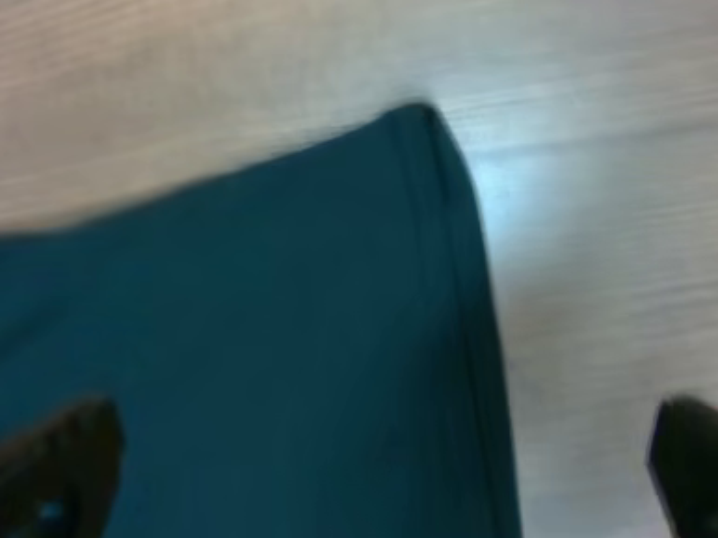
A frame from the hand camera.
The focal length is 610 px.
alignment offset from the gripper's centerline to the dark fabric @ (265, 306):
0.07m left; 0.13m down
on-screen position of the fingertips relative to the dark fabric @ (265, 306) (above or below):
below
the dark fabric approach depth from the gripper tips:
0.22m
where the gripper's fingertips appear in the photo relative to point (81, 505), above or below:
above
